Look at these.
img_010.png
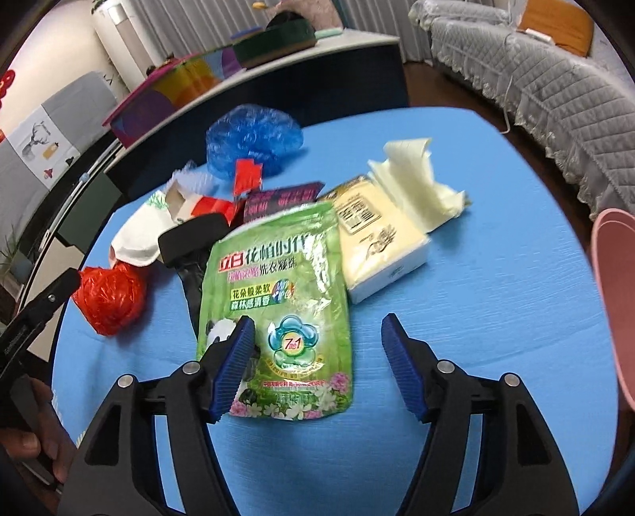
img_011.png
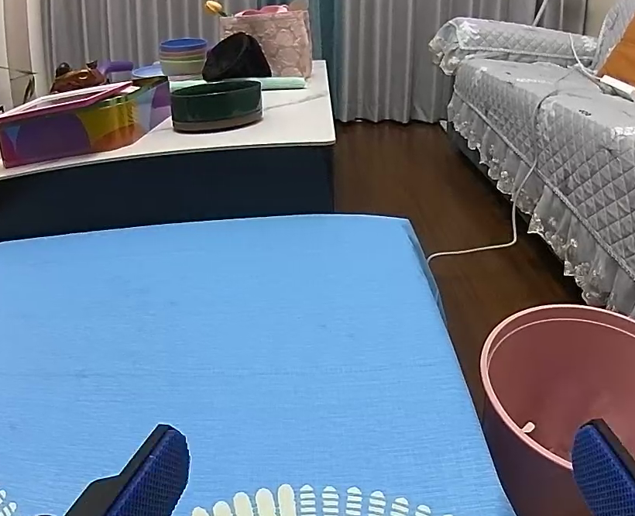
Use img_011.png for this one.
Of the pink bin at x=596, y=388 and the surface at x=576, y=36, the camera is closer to the pink bin at x=596, y=388.
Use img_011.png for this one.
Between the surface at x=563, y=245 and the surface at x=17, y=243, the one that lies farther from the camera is the surface at x=563, y=245.
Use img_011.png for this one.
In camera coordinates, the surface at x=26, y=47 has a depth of 174.3 cm.
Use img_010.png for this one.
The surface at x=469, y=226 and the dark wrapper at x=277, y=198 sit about 13.4 cm from each other.
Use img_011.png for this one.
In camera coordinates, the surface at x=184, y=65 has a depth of 103.1 cm.
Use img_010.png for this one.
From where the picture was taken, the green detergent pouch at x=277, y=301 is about 12.4 cm away.
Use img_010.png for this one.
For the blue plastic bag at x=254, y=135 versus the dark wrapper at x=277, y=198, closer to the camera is the dark wrapper.
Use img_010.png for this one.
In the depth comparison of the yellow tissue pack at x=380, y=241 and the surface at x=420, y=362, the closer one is the surface at x=420, y=362.
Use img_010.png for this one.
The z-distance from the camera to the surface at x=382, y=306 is 13.3 cm.
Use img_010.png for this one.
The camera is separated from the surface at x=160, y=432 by 11.9 cm.
